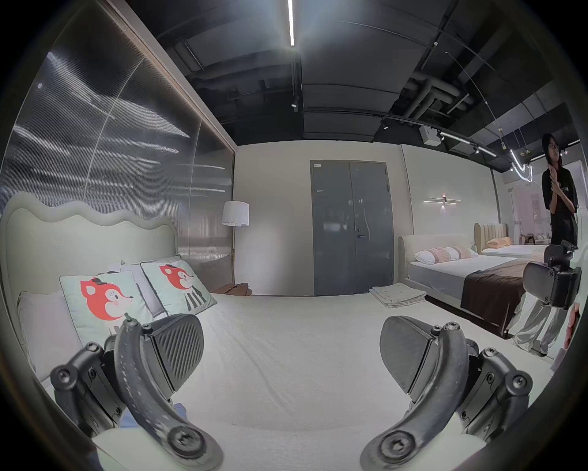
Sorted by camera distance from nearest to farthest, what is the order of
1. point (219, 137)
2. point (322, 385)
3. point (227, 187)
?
point (322, 385), point (219, 137), point (227, 187)

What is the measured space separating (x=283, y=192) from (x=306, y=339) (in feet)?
8.27

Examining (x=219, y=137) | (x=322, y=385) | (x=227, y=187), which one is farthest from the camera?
(x=227, y=187)

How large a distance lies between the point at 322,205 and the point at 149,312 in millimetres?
2688

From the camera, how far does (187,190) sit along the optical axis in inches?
64.24

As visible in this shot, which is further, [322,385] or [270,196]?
[270,196]

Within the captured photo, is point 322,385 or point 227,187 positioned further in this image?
point 227,187

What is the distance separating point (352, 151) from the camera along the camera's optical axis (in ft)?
9.35

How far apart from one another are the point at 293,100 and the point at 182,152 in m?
1.41

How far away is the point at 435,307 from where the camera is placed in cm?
75.1

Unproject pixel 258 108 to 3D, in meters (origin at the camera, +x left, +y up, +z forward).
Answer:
(0.760, 2.668, 2.973)

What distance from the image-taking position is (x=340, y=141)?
9.396ft

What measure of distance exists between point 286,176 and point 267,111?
1.59 metres

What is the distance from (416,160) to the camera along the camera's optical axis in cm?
274.3

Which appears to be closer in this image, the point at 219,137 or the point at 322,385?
the point at 322,385

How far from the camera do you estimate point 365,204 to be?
9.215 ft

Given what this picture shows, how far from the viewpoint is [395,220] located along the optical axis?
108.76 inches

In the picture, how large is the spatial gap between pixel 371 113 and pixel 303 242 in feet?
7.58

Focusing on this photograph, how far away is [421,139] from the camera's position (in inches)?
109.63

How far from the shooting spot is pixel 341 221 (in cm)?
282.2

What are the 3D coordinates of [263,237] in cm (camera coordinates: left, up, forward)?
(52.1, -4.2, 286.0)

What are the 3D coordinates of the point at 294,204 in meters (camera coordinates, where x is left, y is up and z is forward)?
(-0.004, 0.520, 2.866)

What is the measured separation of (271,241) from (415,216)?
8.703 feet
